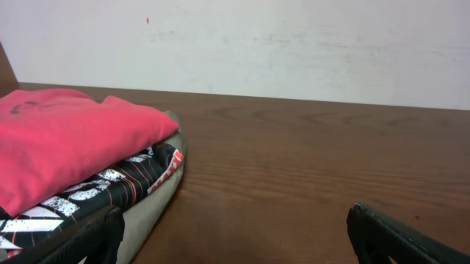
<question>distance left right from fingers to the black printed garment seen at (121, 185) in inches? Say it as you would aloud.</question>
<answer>five inches to the left</answer>
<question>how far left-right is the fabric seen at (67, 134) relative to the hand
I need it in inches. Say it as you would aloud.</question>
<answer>seven inches to the left</answer>
